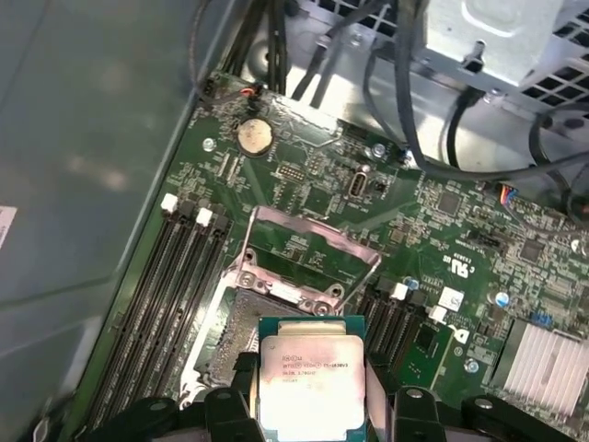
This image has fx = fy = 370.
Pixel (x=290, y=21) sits 23.7 centimetres from the camera.
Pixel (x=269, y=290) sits 21.0 centimetres from the camera.
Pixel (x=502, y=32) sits 13.8 centimetres from the camera.
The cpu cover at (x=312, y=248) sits 21.6 centimetres from the camera.
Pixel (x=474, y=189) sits 22.1 centimetres from the camera.
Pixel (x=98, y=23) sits 11.2 centimetres from the camera.
